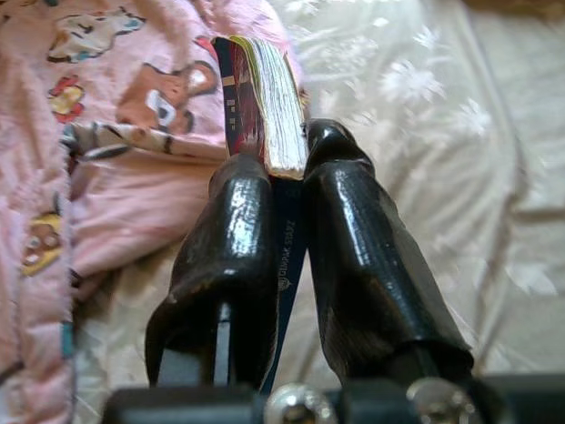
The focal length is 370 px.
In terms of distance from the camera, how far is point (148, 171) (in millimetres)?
419

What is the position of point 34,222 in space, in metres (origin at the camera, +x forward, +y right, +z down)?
(0.385, -0.267, 0.011)

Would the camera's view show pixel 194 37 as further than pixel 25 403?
Yes

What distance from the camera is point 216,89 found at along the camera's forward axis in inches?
20.14

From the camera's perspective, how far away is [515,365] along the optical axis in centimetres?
29.2

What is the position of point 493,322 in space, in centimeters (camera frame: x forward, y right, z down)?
(31.2, 18.1, 9.5)

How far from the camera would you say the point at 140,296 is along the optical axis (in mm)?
377

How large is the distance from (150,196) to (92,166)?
89 millimetres

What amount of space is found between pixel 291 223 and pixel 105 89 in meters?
0.614

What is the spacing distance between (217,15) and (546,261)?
0.591 m

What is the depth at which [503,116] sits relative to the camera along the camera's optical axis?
43.2 centimetres

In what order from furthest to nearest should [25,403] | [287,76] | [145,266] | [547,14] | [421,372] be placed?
[547,14] > [145,266] > [25,403] > [287,76] > [421,372]

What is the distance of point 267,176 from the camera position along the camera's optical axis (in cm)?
7.5

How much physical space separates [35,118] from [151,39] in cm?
24.0

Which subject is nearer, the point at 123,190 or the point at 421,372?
the point at 421,372

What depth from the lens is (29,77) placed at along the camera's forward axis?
0.608 meters

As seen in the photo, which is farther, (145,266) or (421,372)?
(145,266)

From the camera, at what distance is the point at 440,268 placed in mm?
344

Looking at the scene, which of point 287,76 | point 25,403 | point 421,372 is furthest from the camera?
point 25,403

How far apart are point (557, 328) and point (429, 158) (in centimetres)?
20.4

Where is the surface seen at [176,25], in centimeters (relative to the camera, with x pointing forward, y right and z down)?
(62.6, -18.6, -32.6)

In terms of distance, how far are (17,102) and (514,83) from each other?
0.736m

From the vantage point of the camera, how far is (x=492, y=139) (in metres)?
0.414
